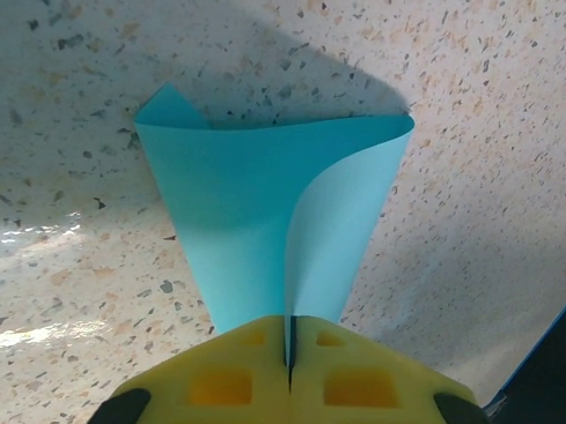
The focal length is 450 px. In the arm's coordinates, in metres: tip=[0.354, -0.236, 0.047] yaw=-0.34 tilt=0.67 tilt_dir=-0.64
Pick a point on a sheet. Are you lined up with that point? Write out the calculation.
Sheet: at (263, 199)
Going straight down, the gripper lands at: (214, 249)
Error right in the image ~ 0.015 m
Error up in the image ~ 0.009 m
Image right, in the arm's axes = (cos(yaw), sin(yaw)) = (cos(-0.34), sin(-0.34)) = (0.943, -0.333)
Image up, in the arm's axes = (-sin(yaw), cos(yaw)) = (0.333, 0.943)
Move = error right * image right + error up * image up = 0.015 * (0.943, -0.333) + 0.009 * (0.333, 0.943) = (0.017, 0.003) m
Goal = tip + move = (0.354, -0.236) + (0.017, 0.003) = (0.371, -0.233) m
Distance to move = sqrt(0.017**2 + 0.003**2) = 0.017 m
Lined up (within 0.02 m)? 0.017 < 0.02, so yes
